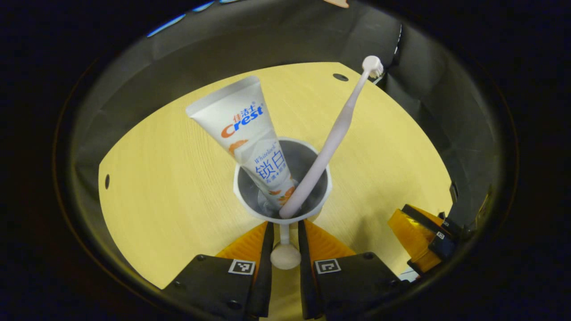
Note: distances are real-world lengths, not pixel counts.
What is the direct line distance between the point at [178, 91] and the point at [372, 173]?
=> Close to 0.597 m.
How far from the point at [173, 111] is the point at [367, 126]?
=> The distance is about 0.528 m.
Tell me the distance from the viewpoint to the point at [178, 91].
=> Close to 0.311 m.
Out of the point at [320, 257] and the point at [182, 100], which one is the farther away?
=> The point at [182, 100] is further.
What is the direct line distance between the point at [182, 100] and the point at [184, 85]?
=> Best guess: 0.070 m.
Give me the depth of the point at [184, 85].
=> Its depth is about 0.309 m.
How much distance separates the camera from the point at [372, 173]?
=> That's 0.237 m.
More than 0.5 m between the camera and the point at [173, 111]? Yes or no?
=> No.
